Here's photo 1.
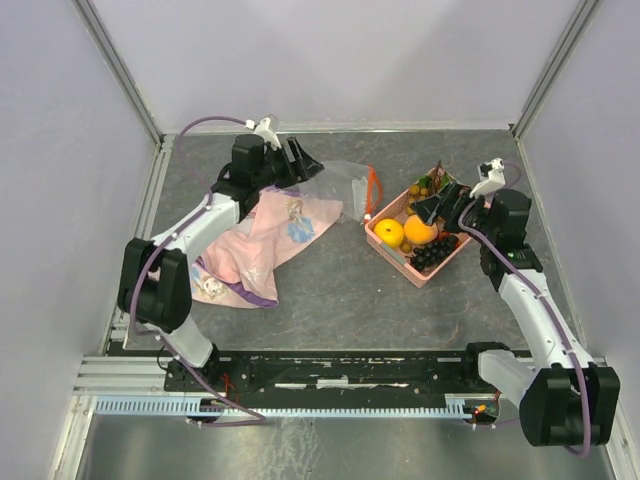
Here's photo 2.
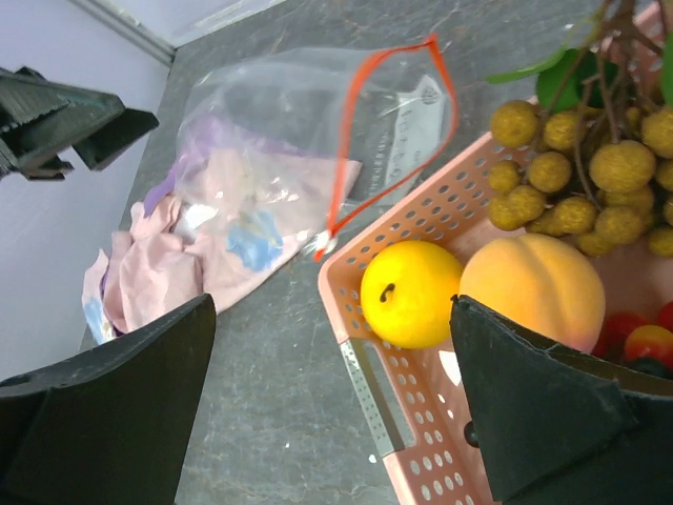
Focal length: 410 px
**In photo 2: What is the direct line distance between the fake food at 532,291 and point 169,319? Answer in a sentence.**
Going straight from the fake food at 532,291 to point 169,319 covers 7.3 inches.

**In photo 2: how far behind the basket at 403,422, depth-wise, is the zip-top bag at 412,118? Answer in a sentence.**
The zip-top bag at 412,118 is farther from the camera than the basket at 403,422 by 4.8 inches.

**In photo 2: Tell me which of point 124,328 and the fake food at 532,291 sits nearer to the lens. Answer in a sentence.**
Between point 124,328 and the fake food at 532,291, the one that comes first in depth is the fake food at 532,291.

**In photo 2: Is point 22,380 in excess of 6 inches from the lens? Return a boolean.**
False

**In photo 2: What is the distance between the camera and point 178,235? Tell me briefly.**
The depth of point 178,235 is 23.6 inches.

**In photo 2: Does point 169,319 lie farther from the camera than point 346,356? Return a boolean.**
False

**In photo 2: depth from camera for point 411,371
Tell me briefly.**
Point 411,371 is at a depth of 12.7 inches.

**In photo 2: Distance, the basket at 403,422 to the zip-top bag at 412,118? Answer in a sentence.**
The distance of the basket at 403,422 from the zip-top bag at 412,118 is about 11.3 inches.

